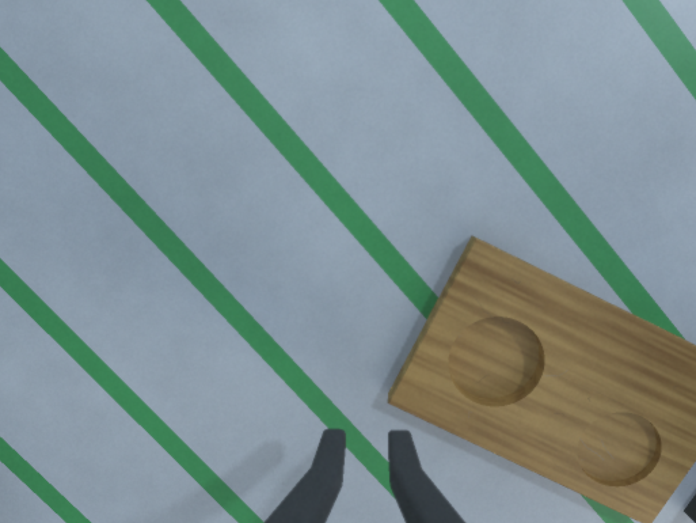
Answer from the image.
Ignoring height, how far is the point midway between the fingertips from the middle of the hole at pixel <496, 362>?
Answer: About 5.0 centimetres.
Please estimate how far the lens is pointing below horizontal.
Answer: About 79°.
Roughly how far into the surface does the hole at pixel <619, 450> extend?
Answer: About 0.4 centimetres.
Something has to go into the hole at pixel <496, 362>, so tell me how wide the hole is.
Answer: About 3.5 centimetres.
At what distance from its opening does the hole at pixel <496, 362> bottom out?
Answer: About 0.8 centimetres.
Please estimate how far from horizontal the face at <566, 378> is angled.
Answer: About 0°.
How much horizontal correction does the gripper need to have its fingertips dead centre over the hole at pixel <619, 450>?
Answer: About 9.5 centimetres.
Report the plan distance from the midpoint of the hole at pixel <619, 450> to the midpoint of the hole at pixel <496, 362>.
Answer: About 5.8 centimetres.
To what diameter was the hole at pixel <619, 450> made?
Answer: About 3.1 centimetres.
